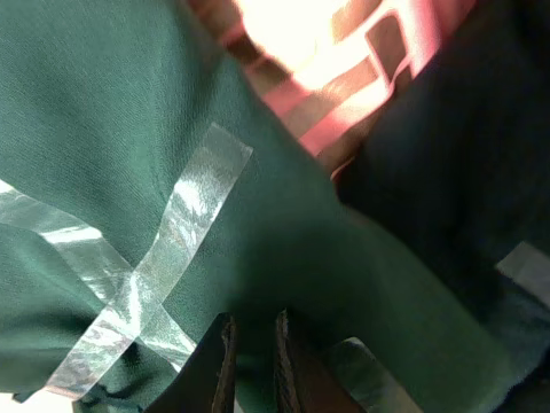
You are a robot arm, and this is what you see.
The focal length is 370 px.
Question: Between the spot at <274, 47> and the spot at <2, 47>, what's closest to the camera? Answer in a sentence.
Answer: The spot at <2, 47> is nearer.

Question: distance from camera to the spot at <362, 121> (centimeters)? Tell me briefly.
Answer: About 12.1 centimeters from the camera.

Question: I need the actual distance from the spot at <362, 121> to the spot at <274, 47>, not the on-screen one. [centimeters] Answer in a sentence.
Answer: I get 3.7 centimeters.

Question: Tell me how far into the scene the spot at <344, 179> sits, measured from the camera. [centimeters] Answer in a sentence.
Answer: The depth is 12.4 centimeters.

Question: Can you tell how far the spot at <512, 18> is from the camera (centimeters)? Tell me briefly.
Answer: Around 11.4 centimeters.

